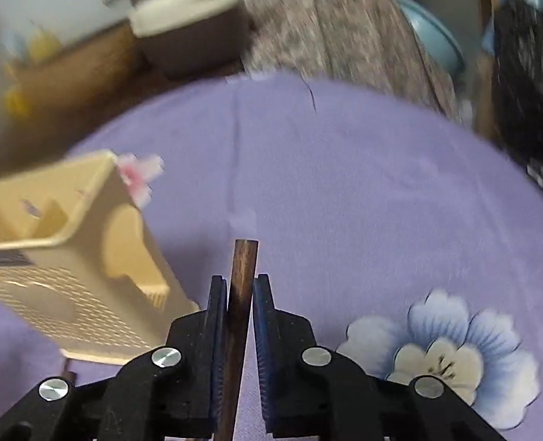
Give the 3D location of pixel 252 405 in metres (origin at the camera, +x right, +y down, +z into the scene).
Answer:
(-0.010, 0.125, 0.224)

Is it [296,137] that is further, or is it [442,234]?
[296,137]

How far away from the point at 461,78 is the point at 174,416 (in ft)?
3.739

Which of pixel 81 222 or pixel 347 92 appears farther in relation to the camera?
pixel 347 92

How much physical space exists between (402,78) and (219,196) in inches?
23.43

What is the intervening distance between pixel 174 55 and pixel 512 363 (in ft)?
2.381

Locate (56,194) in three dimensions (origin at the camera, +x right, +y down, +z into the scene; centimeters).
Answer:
(-14.4, -1.5, 21.5)

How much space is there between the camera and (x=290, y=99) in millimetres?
489

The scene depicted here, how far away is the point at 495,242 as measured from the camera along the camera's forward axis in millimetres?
259

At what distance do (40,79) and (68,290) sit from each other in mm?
745

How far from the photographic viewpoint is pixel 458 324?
0.740 ft

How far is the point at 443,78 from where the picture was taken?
807 mm

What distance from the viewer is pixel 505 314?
21.7 centimetres

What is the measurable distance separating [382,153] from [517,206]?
0.500 feet

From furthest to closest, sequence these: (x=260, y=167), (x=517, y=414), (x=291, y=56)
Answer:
(x=291, y=56)
(x=260, y=167)
(x=517, y=414)

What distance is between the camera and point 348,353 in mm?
236

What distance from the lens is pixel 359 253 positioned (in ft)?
0.955

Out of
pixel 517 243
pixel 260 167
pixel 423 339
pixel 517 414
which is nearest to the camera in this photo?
pixel 517 414

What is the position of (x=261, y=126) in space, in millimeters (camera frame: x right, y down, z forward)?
(-13, -120, 458)

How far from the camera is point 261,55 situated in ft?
2.360

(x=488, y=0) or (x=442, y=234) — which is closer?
(x=442, y=234)

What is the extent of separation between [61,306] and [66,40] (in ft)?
3.807

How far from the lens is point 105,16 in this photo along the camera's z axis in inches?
37.67
